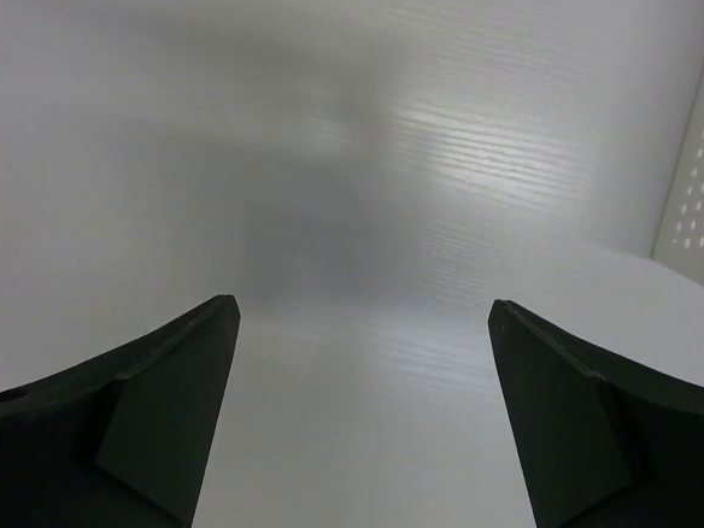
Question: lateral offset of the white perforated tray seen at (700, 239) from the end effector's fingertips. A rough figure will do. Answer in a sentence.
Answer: It comes to 159 mm to the right.

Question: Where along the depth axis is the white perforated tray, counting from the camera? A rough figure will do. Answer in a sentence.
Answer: It's about 219 mm away.

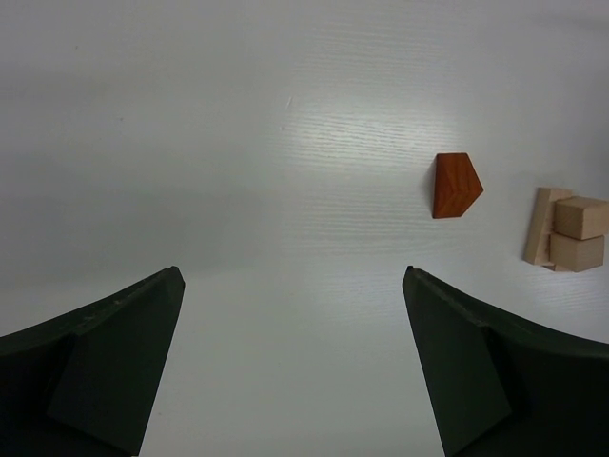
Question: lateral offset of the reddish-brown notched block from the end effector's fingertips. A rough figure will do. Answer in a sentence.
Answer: It comes to 132 mm to the right.

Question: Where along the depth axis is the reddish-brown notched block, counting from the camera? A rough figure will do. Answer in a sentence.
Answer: It's about 307 mm away.

